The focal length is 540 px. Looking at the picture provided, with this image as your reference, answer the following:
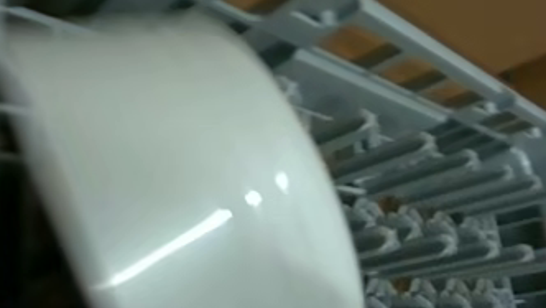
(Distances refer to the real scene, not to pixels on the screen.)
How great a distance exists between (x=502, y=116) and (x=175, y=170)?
0.341 m

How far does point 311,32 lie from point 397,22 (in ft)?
0.142

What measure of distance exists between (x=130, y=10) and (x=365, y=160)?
0.186m

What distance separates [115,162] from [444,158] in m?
0.332

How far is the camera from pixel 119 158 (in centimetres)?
9.4

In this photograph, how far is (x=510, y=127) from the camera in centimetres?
41.0

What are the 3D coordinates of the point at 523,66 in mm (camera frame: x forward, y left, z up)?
(713, -333, 115)

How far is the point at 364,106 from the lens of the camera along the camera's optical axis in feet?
1.052

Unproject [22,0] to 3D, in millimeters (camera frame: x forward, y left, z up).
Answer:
(200, 94, 57)

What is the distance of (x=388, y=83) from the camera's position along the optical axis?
0.308 m

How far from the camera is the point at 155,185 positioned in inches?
3.72

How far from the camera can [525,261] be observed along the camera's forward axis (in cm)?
41.9

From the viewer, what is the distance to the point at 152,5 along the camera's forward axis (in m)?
0.220

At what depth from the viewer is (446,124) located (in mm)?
374

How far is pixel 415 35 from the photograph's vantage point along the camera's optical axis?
0.269 meters

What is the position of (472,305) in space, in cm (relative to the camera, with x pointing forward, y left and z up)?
(40.3, -15.2, -11.6)
